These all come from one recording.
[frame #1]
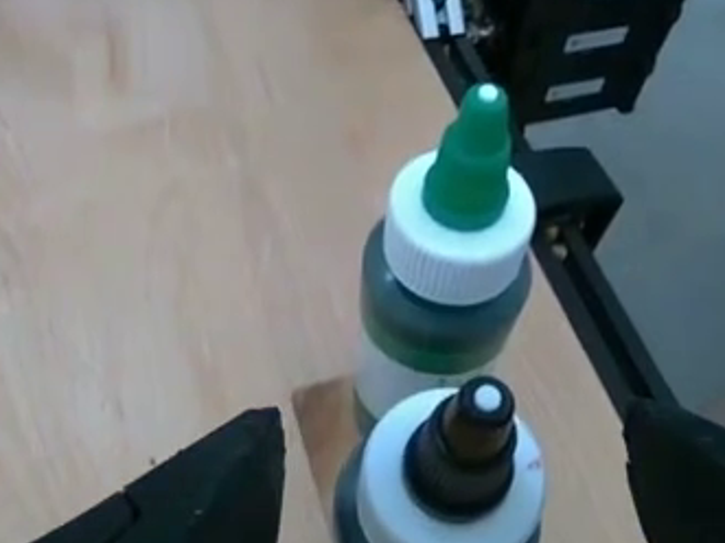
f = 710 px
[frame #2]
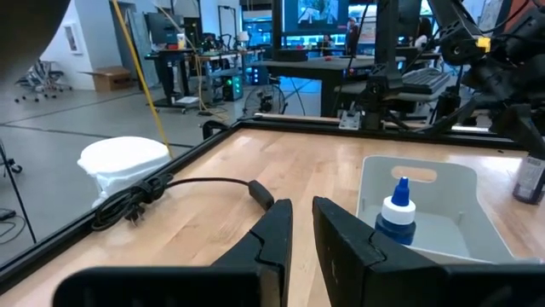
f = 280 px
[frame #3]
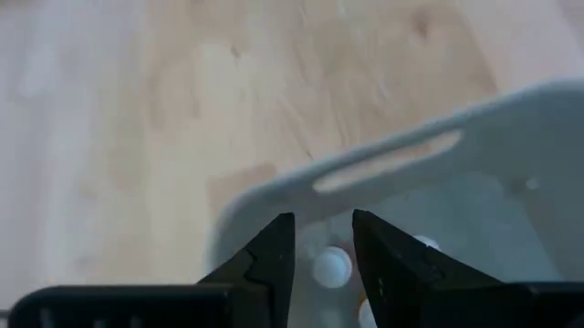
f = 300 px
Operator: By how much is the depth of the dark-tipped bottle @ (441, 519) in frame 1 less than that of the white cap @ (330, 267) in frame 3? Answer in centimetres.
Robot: 4.9 centimetres
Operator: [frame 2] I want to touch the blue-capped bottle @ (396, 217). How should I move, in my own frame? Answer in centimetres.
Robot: Right by 10.0 centimetres / down by 8.2 centimetres / forward by 11.9 centimetres
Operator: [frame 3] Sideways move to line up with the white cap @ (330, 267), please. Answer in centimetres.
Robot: Right by 0.9 centimetres
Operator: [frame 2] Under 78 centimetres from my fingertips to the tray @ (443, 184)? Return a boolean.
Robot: True
